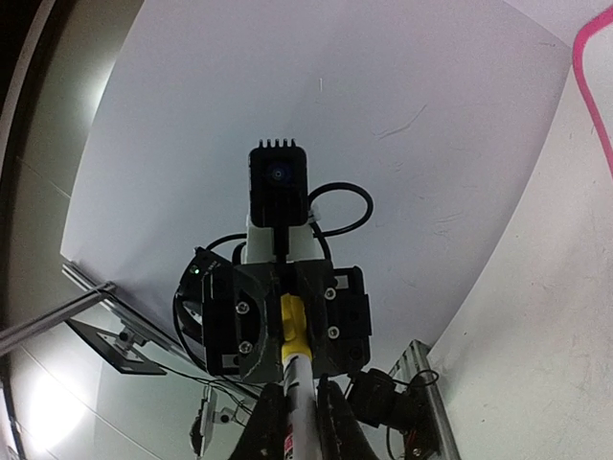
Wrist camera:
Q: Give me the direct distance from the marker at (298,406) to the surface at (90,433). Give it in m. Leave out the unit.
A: 2.12
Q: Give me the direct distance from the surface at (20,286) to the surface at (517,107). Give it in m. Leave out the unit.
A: 2.25
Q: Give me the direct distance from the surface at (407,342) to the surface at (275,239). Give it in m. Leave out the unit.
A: 0.58
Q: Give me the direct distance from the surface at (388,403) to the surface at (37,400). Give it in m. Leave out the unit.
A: 2.23
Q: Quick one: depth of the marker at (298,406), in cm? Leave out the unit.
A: 8
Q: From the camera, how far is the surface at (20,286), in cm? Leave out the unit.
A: 137
